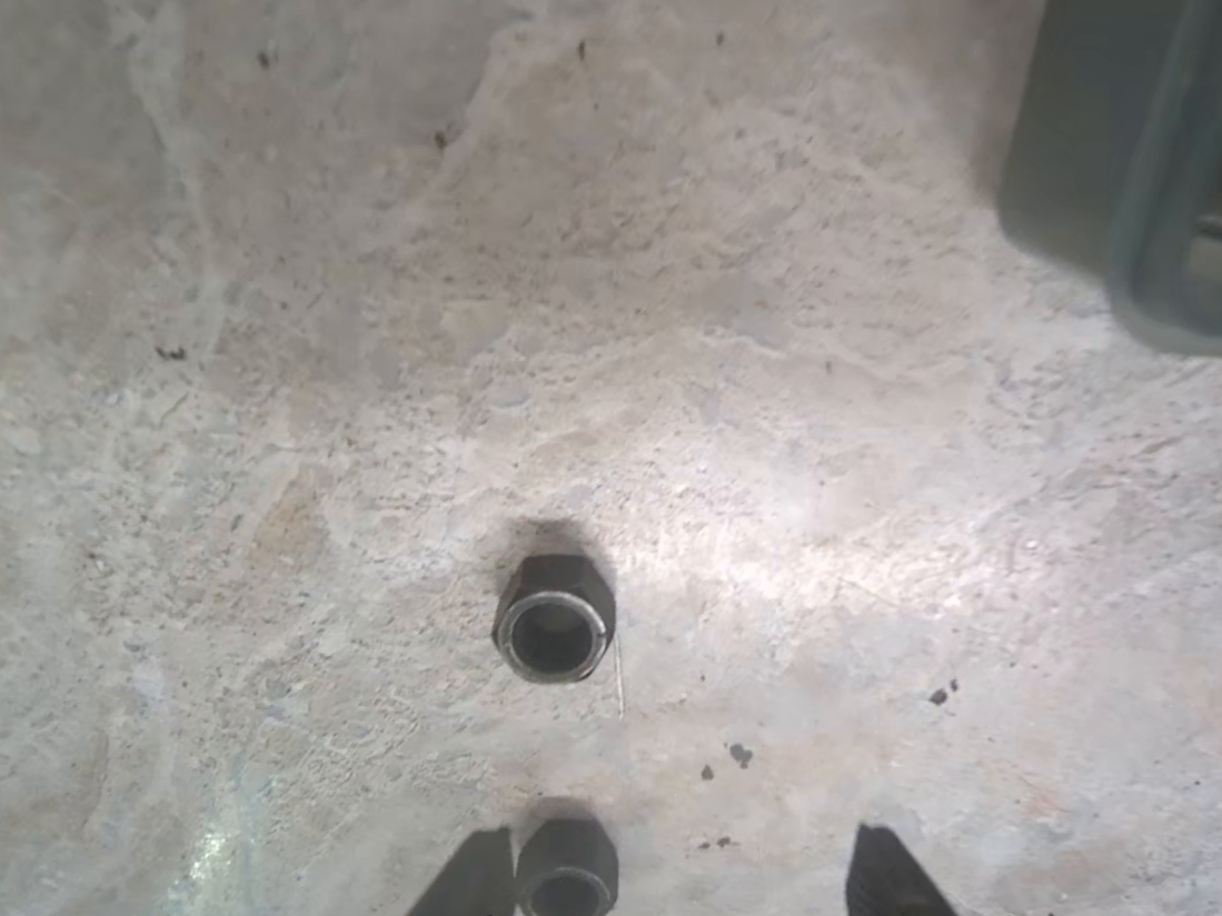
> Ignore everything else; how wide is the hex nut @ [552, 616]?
0.021 meters
